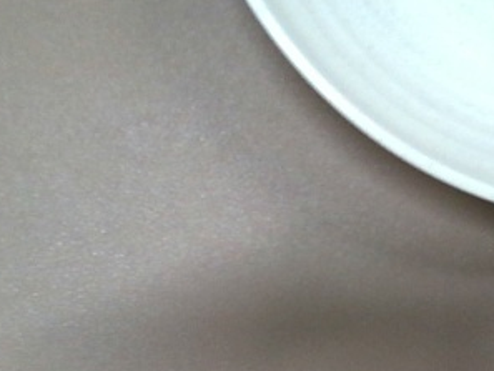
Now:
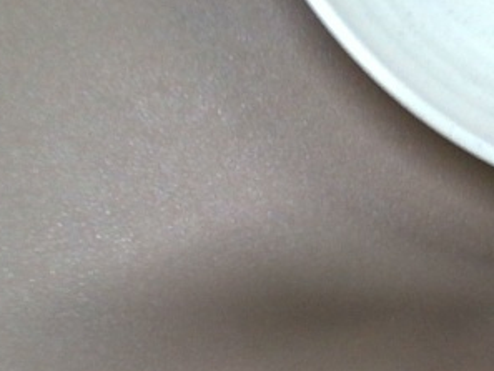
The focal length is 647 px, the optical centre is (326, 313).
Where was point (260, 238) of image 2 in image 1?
[241, 252]
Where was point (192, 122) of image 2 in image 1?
[177, 148]
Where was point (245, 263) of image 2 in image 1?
[228, 275]
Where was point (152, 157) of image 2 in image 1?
[142, 180]
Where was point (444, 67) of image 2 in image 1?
[402, 95]
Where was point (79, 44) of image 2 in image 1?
[74, 80]
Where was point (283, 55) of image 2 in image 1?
[259, 86]
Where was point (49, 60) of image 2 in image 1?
[47, 95]
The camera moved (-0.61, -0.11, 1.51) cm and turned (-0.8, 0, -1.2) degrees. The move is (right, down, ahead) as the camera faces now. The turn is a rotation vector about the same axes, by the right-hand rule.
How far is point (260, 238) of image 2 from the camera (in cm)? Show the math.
Same point in image 1: (241, 252)
Lens distortion: small
Without the rotation = (241, 252) rotated by (0.8, 0, 1.2) degrees = (242, 241)
Disparity in x = 242 - 260 = -18 px
Pixels from centre = 242 - 326 = -84 px
Depth = (focal length * move right - pixels from centre * move ahead) / disparity = (647 * (-0.61) - (-84) * 1.51) / (-18) = (-394.67 - (-126.84)) / (-18) = -267.83 / (-18) = 14.9 cm
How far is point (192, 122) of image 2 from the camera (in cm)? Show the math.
Same point in image 1: (177, 148)
Lens distortion: small
Without the rotation = (177, 148) rotated by (0.8, 0, 1.2) degrees = (180, 135)
Disparity in y = 135 - 122 = 13 px
Pixels from centre = 135 - 313 = -178 px
Depth = (focal length * move down - pixels from centre * move ahead) / disparity = (647 * (-0.11) - (-178) * 1.51) / 13 = (-71.17 - (-268.78)) / 13 = 197.61 / 13 = 15.2 cm
